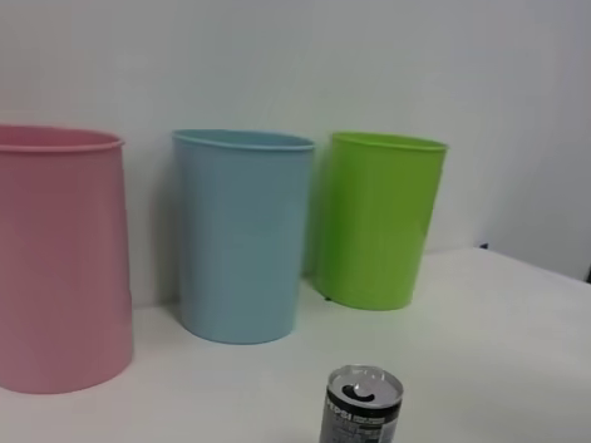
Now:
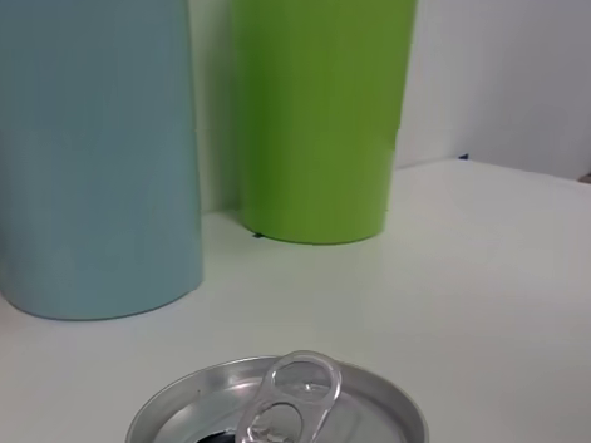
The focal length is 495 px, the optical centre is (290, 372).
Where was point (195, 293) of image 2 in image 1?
[291, 333]
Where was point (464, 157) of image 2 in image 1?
[484, 246]
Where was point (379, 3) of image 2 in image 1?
[417, 176]
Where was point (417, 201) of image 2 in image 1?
[440, 281]
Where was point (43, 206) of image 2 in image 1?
[225, 282]
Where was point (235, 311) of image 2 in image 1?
[316, 346]
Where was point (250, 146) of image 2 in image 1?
[330, 244]
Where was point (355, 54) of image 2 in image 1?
[400, 202]
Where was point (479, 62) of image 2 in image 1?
[499, 180]
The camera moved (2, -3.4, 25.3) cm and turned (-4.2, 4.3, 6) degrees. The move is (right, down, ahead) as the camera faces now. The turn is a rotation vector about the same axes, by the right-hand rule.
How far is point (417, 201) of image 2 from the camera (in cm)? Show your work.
Same point in image 1: (440, 281)
Lens distortion: small
Corrected for the turn = (440, 281) rotated by (4.2, -4.3, -6) degrees = (390, 232)
Shift in y = 232 − 201 = 31 px
Pixels from centre = 232 − 372 = -140 px
Depth = (focal length × move down − pixels from centre × move ahead) / shift = (495 × (-3.4) − (-140) × 25.3) / 31 = (-1683 − (-3542)) / 31 = 1859 / 31 = 60.0 cm
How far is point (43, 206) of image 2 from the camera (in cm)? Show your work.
Same point in image 1: (225, 282)
Lens distortion: small
Corrected for the turn = (225, 282) rotated by (4.2, -4.3, -6) degrees = (174, 252)
Shift in x = 174 − 43 = 131 px
Pixels from centre = 174 − 290 = -116 px
Depth = (focal length × move right − pixels from centre × move ahead) / shift = (495 × 2 − (-116) × 25.3) / 131 = (990 − (-2934.8)) / 131 = 3924.8 / 131 = 30.0 cm
